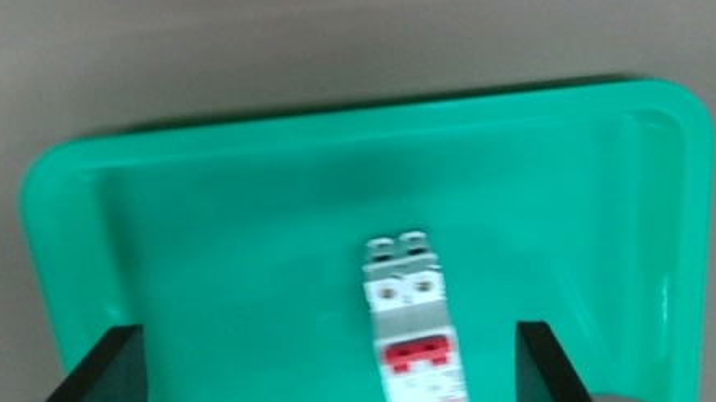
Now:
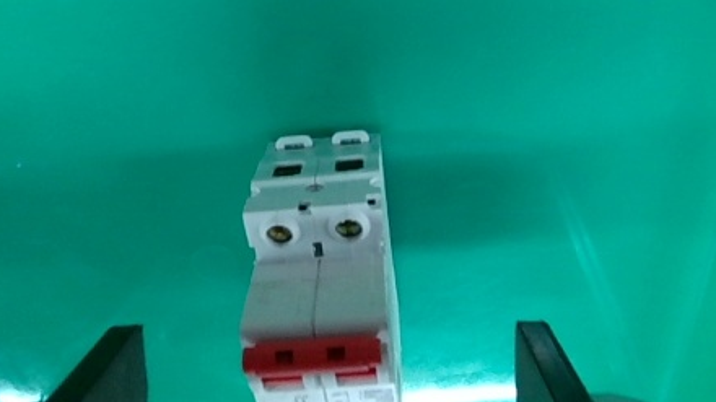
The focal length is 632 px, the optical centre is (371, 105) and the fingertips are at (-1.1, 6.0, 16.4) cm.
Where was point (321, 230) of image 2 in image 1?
[411, 288]
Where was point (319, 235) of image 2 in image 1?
[410, 291]
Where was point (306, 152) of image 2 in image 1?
[389, 247]
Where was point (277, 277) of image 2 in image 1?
[390, 316]
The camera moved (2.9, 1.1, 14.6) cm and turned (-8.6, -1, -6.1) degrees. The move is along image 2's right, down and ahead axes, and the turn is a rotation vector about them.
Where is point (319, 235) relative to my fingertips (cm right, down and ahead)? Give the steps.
In image 1: (410, 291)
Lens distortion: small
With the camera's turn undone = (410, 291) rotated by (8.6, 1, 6.1) degrees = (405, 195)
Disparity in x = 405 - 319 = 86 px
Pixels from centre = 405 - 371 = 34 px
Depth = (focal length × move right - pixels from centre × move ahead) / disparity = (632 × 2.9 - 34 × 14.6) / 86 = (1832.8 - 496.4) / 86 = 1336.4 / 86 = 15.5 cm
Right of the camera = (x - centre x) × depth / focal length = (319 - 371) × 15.5 / 632 = -1.3 cm
Down from the camera = (y - centre y) × depth / focal length = (235 - 105) × 15.5 / 632 = 3.2 cm
From the fingertips = (right, down, depth) - fingertips = (-1.3, 3.2, 15.5) - (-1.1, 6.0, 16.4) = (-0.2, -2.8, -0.9) cm
Between the fingers? no
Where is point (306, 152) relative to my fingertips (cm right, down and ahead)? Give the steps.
In image 1: (389, 247)
Lens distortion: small
With the camera's turn undone = (389, 247) rotated by (8.6, 1, 6.1) degrees = (390, 152)
Disparity in x = 390 - 306 = 84 px
Pixels from centre = 390 - 371 = 19 px
Depth = (focal length × move right - pixels from centre × move ahead) / disparity = (632 × 2.9 - 19 × 14.6) / 84 = (1832.8 - 277.4) / 84 = 1555.4 / 84 = 18.5 cm
Right of the camera = (x - centre x) × depth / focal length = (306 - 371) × 18.5 / 632 = -1.9 cm
Down from the camera = (y - centre y) × depth / focal length = (152 - 105) × 18.5 / 632 = 1.4 cm
From the fingertips = (right, down, depth) - fingertips = (-1.9, 1.4, 18.5) - (-1.1, 6.0, 16.4) = (-0.8, -4.6, 2.1) cm
Between the fingers? no
